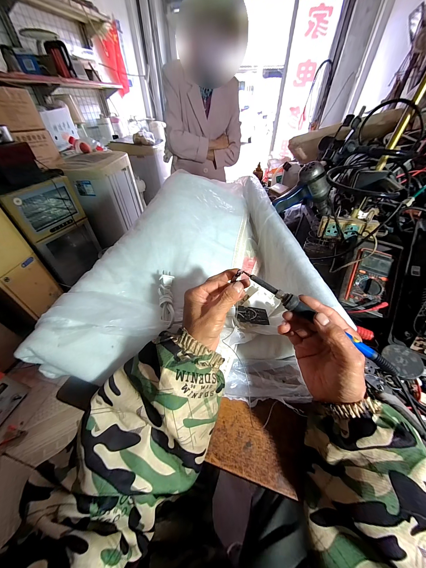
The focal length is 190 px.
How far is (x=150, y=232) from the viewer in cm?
43.5

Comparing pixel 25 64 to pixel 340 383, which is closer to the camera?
pixel 340 383

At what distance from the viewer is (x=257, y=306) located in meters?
0.415

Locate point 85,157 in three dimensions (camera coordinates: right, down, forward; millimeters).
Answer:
(-912, -900, 1387)

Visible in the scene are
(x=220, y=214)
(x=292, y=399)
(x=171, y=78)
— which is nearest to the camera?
(x=292, y=399)

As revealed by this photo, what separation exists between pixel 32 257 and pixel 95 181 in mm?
653

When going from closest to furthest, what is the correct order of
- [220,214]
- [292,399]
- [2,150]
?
1. [292,399]
2. [220,214]
3. [2,150]

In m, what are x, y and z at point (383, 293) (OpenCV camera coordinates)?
(0.386, 0.021, 0.441)

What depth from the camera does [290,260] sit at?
40.7cm

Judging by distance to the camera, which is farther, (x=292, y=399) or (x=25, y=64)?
(x=25, y=64)

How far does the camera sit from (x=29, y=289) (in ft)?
3.779

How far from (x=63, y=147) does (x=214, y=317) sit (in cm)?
218.7

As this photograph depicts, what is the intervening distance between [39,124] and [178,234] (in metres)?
1.848

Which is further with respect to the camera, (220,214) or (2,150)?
(2,150)

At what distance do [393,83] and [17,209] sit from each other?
9.757 feet

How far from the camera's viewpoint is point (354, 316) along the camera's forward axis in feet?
1.499

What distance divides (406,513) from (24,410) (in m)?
1.427

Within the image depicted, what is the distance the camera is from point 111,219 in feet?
5.112

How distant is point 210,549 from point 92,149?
89.37 inches

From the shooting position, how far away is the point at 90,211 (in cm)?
145.8

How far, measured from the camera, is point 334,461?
23.1 cm

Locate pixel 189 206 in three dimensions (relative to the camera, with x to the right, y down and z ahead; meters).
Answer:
(-0.061, -0.201, 0.502)

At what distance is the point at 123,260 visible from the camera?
0.394 meters
